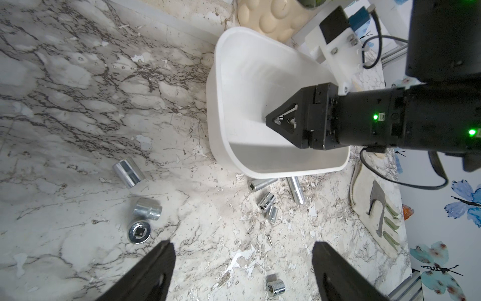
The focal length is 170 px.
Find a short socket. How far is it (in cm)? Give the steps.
Pixel: (268, 200)
Opposite edges: (261, 209), (272, 194)
Size in the image = sqrt((272 - 261)^2 + (209 - 194)^2) = 19 px
Real size: about 2.7 cm
Distance from the camera = focal length * real size / size in the image = 170 * 2.7 / 19 = 24.2 cm
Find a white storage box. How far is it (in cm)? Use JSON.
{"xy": [259, 71], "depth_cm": 26.6}
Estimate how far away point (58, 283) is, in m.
0.138
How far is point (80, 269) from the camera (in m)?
0.145
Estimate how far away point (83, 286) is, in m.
0.145
